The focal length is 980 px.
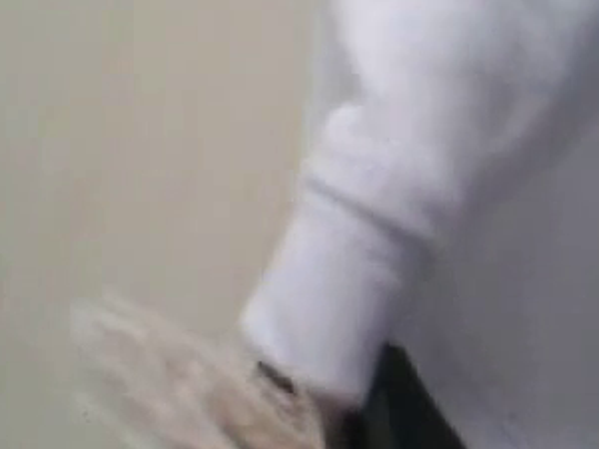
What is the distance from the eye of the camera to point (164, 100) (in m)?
0.56

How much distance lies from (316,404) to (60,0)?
54.8cm

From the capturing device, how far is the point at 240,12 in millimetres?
532

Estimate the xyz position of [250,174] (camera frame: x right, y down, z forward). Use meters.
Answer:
(-0.027, -0.027, 0.534)

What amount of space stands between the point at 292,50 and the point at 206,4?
64mm

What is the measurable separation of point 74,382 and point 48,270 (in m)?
0.07

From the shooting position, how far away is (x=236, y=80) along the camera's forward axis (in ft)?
1.76

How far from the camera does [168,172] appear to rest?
56.5 cm

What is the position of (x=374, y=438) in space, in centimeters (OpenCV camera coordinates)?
(0.7, 2.0, 9.4)

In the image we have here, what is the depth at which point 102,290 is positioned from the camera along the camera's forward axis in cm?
59.6

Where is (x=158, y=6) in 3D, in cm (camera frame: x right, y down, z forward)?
(-8.1, -12.6, 56.3)

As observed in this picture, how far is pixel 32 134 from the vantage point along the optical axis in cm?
62.4

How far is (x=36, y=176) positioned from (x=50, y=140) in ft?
0.08

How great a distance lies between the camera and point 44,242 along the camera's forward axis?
620 millimetres

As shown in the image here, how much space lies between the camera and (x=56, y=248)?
0.61 m

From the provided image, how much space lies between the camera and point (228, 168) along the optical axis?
542 millimetres
